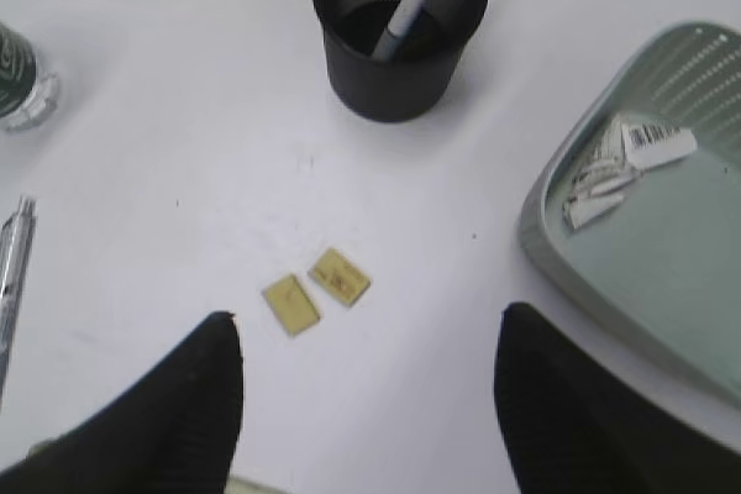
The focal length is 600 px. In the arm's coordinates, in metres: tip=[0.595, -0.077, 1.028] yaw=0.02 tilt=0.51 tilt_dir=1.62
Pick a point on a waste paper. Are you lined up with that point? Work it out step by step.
Waste paper: pixel (621, 162)
Where the gripper would land: (369, 302)
Error right in the picture ≈ 0.148 m
Error up in the picture ≈ 0.081 m
Picture right, in the arm's axes = (cos(yaw), sin(yaw)) = (cos(0.02), sin(0.02)) = (1.000, 0.020)
Picture up, in the arm's axes = (-sin(yaw), cos(yaw)) = (-0.020, 1.000)
Move = error right × picture right + error up × picture up = 0.148 × (1.000, 0.020) + 0.081 × (-0.020, 1.000) = (0.146, 0.084) m
Goal = tip + move = (0.595, -0.077) + (0.146, 0.084) = (0.741, 0.007) m
Length of the move = √(0.146² + 0.084²) = 0.168 m
Lined up (within 0.02 m)? 0.168 ≥ 0.02, so no
